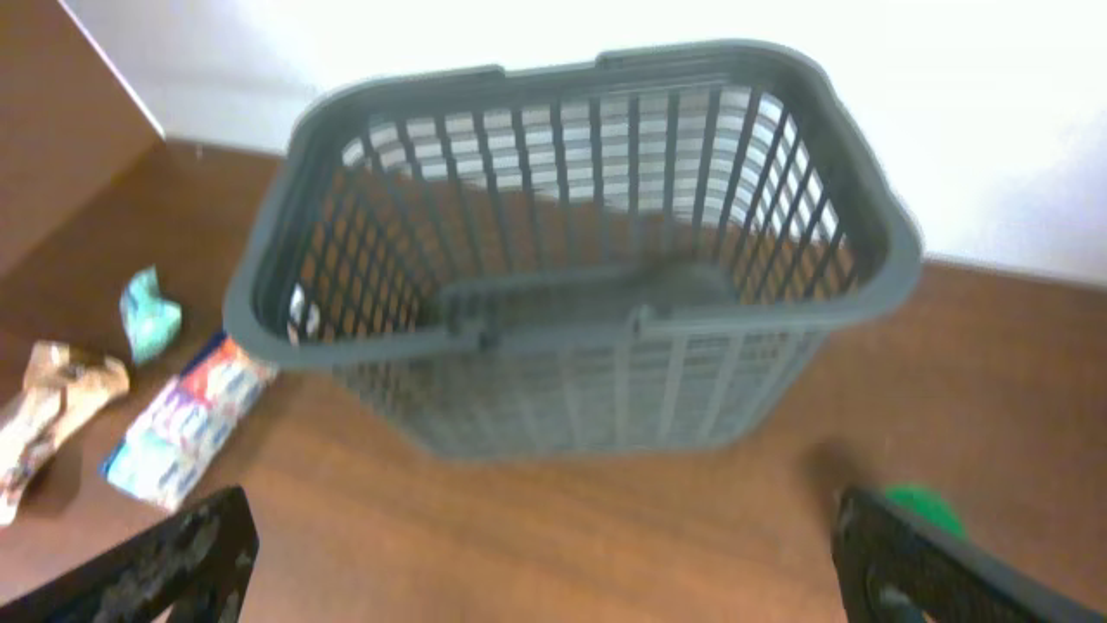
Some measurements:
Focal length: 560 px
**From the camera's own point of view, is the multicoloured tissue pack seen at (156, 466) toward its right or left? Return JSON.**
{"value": "left"}

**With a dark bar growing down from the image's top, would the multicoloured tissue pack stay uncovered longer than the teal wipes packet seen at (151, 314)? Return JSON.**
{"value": "yes"}

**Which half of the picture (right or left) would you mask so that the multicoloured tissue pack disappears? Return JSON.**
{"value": "left"}

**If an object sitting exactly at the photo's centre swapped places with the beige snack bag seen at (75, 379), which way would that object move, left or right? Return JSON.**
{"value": "left"}

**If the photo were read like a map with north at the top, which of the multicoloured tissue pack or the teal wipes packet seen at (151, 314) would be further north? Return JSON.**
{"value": "the teal wipes packet"}

